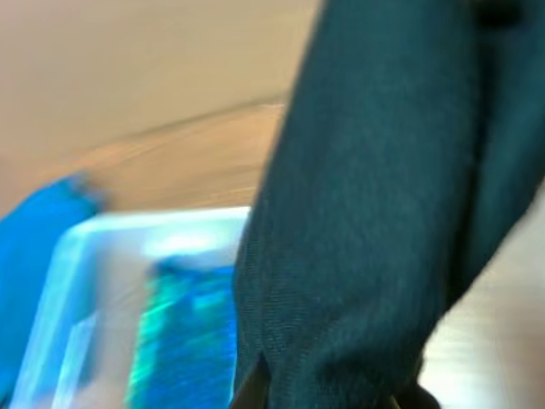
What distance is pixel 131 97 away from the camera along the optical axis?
671 millimetres

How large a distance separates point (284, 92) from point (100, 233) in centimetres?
28.7

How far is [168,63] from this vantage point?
23.05 inches

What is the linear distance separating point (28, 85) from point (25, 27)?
132 millimetres

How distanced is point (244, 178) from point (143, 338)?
0.741 ft

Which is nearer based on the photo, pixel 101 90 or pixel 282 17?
pixel 282 17

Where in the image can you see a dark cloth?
[358,173]

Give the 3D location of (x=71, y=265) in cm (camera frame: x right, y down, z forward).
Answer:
(-21.7, 6.7, 50.8)

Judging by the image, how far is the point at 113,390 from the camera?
0.53 meters

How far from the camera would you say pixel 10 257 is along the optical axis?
0.71 m

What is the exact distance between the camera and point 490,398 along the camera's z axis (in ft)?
1.12

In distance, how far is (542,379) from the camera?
327mm

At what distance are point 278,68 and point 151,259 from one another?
275 millimetres

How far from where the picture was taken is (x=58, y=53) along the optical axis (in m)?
0.60

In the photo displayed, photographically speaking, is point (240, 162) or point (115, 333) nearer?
point (115, 333)

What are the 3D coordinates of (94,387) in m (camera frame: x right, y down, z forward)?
(-0.195, 0.203, 0.512)

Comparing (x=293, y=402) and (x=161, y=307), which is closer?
(x=293, y=402)

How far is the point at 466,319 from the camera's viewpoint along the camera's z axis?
1.227ft
